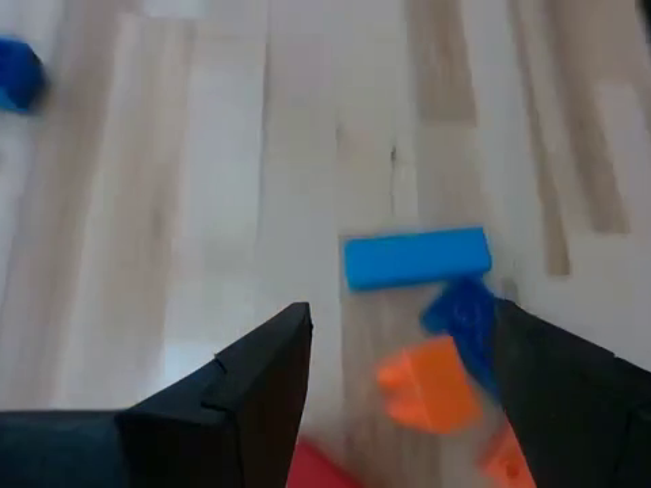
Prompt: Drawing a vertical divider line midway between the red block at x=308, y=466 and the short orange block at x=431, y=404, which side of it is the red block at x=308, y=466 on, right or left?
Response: left

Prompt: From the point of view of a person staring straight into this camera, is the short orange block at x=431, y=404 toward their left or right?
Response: left

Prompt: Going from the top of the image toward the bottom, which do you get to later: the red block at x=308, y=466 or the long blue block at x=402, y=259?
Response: the red block

